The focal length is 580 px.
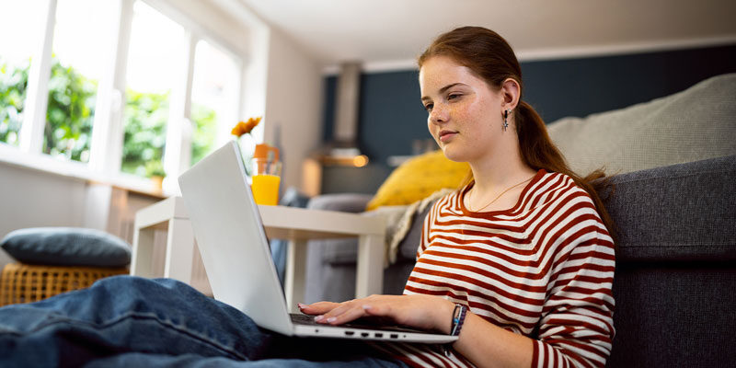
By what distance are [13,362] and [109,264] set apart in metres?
2.11

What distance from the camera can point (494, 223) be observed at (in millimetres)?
1010

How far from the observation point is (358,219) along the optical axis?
170cm

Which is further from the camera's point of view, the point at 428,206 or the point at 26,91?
the point at 26,91

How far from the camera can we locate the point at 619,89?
510cm

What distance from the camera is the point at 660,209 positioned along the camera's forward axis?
3.45ft

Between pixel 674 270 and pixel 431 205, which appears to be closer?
pixel 674 270

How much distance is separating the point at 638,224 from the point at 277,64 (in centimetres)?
453

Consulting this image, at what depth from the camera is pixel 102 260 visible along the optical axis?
2465 mm

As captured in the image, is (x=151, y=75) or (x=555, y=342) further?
(x=151, y=75)

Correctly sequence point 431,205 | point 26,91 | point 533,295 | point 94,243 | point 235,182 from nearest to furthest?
point 235,182 < point 533,295 < point 431,205 < point 94,243 < point 26,91

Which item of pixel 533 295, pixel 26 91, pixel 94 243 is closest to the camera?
pixel 533 295

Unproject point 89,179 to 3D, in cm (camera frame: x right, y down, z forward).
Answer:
(-165, -2, 342)

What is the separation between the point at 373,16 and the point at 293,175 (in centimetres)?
174

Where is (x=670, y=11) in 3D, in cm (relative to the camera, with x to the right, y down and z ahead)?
(232, -132, 441)

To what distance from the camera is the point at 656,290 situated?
106 centimetres

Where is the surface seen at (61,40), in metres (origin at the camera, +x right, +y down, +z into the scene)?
(-1.80, -0.84, 3.38)

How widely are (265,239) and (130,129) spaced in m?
3.60

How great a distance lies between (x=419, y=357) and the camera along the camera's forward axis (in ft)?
2.82

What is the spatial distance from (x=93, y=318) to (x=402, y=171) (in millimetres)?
1918

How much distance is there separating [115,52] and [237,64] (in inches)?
58.7

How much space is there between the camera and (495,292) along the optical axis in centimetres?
95

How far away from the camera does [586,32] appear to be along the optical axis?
488 centimetres
